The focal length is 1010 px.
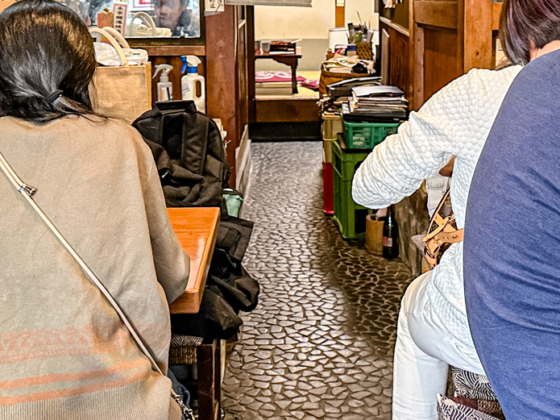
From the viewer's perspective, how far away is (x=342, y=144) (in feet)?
24.0

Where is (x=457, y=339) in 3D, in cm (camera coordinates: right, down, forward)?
(50, 37, 283)

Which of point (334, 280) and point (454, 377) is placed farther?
point (334, 280)

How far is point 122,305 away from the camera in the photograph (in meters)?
2.23

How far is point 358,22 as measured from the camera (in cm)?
1508

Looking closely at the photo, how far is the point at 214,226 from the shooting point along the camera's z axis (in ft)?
10.9

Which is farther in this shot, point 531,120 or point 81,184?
point 81,184

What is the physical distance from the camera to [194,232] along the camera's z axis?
3257mm

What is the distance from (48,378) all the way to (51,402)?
5 centimetres

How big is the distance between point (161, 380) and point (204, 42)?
4.19 metres

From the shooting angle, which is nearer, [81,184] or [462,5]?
[81,184]

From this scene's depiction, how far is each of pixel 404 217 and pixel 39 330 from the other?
4839mm

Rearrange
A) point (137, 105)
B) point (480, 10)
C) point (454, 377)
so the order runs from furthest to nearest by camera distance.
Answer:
point (480, 10) → point (137, 105) → point (454, 377)

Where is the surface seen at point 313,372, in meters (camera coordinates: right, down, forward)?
(0.16, 0.78, 4.83)

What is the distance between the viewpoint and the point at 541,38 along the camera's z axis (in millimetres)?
2720

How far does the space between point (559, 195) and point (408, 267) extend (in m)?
4.99

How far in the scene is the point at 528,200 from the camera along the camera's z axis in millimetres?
1712

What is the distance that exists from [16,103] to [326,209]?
6.09 metres

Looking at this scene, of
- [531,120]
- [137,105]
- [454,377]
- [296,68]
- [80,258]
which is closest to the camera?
[531,120]

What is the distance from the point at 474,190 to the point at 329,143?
6082 mm

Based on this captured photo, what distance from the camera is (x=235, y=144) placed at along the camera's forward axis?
6952 mm

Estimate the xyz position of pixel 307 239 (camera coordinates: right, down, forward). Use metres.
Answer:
(0.21, 0.22, 7.47)

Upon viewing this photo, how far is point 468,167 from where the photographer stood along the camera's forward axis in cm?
293
